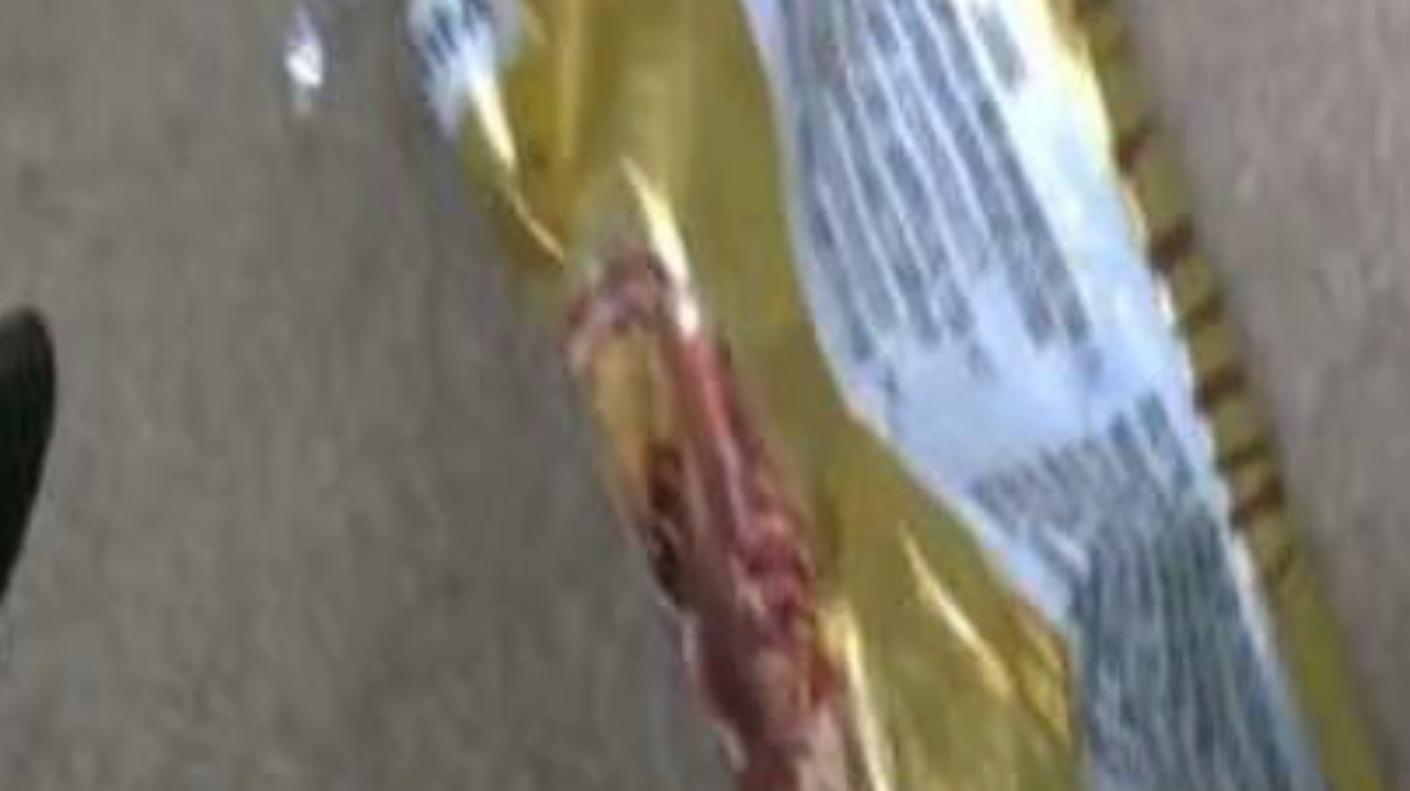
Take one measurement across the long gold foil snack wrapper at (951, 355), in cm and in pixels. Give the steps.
Real size ≈ 5.4 cm
Endpoints: (613, 479), (1204, 263)
Apparent size = sqrt((1204 - 613)^2 + (479 - 263)^2) = 629 px
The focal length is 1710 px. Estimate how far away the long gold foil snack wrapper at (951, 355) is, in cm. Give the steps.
Distance = focal length * real size / apparent size = 1710 * 5.4 / 629 = 14.7 cm
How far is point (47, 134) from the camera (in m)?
0.18
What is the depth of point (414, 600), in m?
0.17
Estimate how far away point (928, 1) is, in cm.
14.9
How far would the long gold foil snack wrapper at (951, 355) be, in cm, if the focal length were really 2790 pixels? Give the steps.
Distance = focal length * real size / apparent size = 2790 * 5.4 / 629 = 24.0 cm
